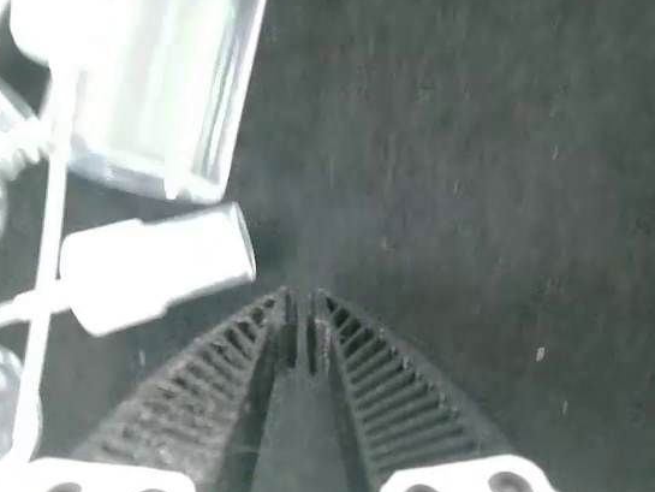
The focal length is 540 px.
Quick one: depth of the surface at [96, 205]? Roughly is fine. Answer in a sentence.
The distance from the camera to the surface at [96, 205] is 15 cm.
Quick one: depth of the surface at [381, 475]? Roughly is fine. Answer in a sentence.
The distance from the camera to the surface at [381, 475] is 8 cm.
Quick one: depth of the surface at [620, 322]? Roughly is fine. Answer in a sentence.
The distance from the camera to the surface at [620, 322] is 14 cm.
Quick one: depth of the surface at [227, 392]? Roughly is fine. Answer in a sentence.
The distance from the camera to the surface at [227, 392] is 10 cm.
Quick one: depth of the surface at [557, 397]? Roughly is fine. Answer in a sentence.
The distance from the camera to the surface at [557, 397] is 14 cm.
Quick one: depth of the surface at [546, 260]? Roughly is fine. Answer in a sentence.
The distance from the camera to the surface at [546, 260] is 14 cm.
